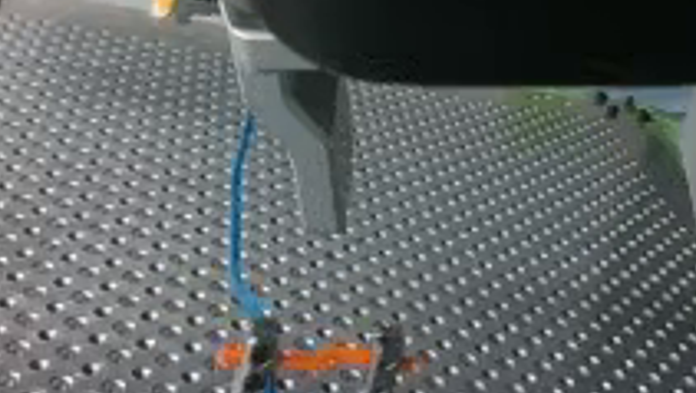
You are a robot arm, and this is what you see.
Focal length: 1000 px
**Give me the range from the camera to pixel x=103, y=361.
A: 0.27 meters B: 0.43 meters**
B: 0.43 meters

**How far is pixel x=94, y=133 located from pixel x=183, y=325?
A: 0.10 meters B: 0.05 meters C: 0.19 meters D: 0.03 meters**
C: 0.19 meters

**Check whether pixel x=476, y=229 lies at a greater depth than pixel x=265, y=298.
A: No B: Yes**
B: Yes

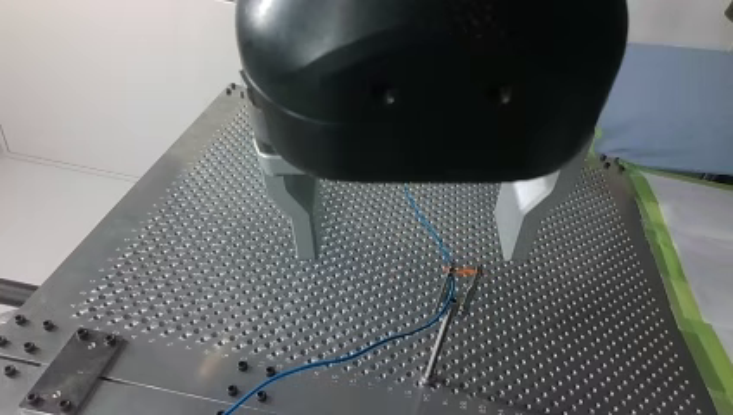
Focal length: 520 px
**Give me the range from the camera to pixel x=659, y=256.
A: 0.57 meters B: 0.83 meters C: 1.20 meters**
B: 0.83 meters

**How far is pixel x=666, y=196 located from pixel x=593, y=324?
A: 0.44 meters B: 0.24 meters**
A: 0.44 meters

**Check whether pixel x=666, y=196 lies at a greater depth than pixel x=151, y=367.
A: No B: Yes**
B: Yes

